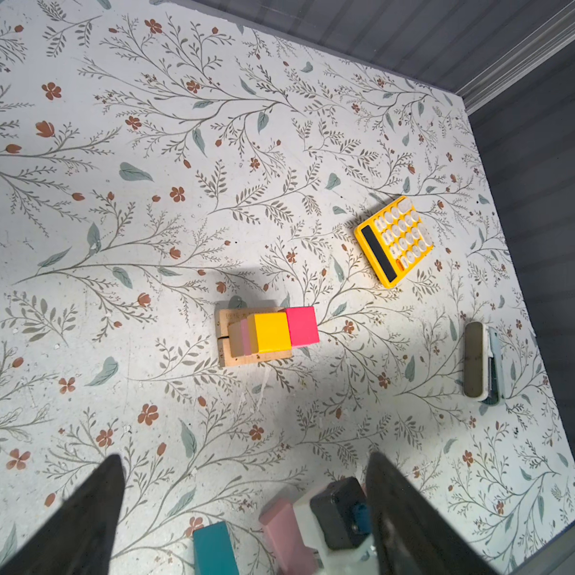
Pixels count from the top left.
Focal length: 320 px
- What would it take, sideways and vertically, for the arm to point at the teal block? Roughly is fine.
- Left: 2 cm and down: 21 cm.
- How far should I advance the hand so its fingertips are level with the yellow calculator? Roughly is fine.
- 36 cm.
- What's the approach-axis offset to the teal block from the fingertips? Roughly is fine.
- 8 cm.
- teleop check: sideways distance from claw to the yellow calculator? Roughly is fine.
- Right: 21 cm.
